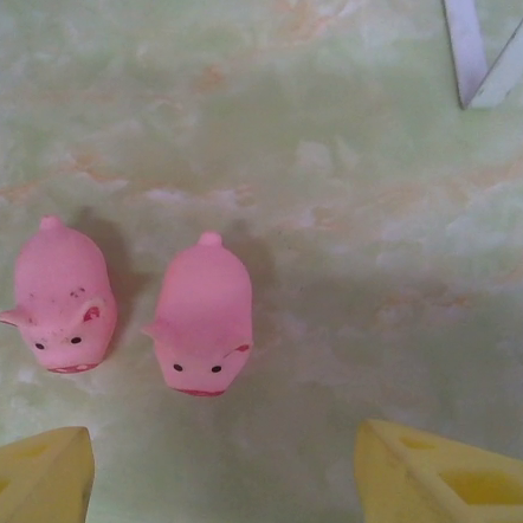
Query: Coming at the pink pig toy at (63,315) from the same side as the small pink plastic pig at (200,330): is that the right or left in the camera image?
Result: Right
Query: Would it be wrong to say the pink pig toy at (63,315) is in the left half of the picture?
Result: No
